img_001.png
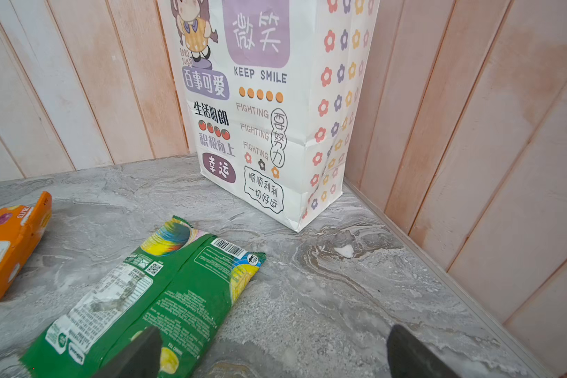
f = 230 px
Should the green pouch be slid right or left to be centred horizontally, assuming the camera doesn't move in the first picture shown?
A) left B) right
B
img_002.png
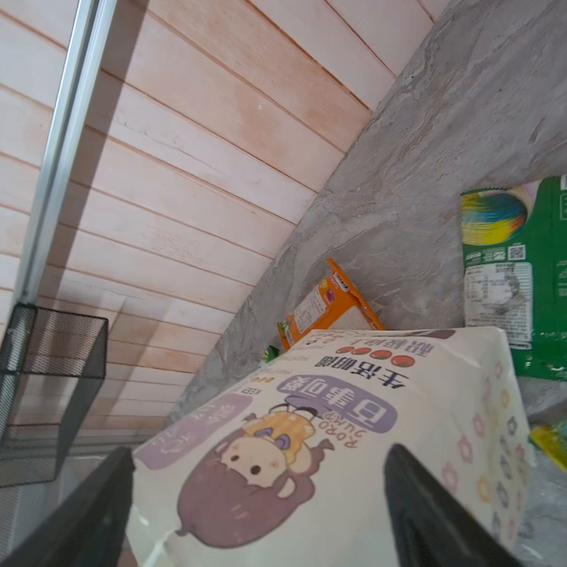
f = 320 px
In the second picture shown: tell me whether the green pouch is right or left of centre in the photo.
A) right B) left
A
